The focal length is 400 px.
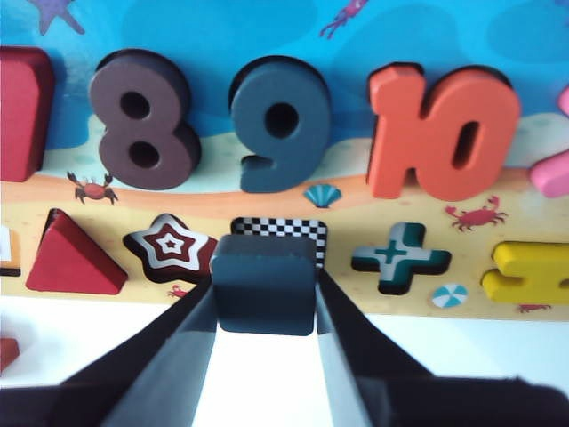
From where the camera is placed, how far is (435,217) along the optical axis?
0.442 ft

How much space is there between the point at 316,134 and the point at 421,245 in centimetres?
6.0

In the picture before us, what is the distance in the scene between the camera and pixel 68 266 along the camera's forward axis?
0.142 m

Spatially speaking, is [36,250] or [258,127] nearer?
[258,127]

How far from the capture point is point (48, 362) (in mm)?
177

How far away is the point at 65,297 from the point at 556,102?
18.4cm

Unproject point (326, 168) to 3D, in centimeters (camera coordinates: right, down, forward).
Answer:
(1.1, -1.3, 12.5)

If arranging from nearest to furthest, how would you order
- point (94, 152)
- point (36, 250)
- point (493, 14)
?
point (493, 14) < point (94, 152) < point (36, 250)

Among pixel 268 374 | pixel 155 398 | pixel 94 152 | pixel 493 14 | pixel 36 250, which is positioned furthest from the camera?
pixel 268 374

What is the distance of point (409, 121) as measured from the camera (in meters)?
0.108

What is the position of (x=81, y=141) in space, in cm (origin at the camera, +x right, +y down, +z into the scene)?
(-6.3, -2.1, 12.2)

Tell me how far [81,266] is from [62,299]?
36 millimetres

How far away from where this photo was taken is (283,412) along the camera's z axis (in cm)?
18.2

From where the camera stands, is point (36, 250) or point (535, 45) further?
point (36, 250)

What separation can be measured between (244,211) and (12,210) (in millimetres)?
80

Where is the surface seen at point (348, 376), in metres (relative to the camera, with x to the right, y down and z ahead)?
(0.010, 0.028, 0.070)

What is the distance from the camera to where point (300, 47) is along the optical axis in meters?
0.104

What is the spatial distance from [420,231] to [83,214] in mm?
117

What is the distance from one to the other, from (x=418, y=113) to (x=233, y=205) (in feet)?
0.209

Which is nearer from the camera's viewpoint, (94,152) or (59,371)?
(94,152)

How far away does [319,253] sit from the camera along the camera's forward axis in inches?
5.72

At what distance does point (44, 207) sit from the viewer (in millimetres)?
137

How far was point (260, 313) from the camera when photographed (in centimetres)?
12.5
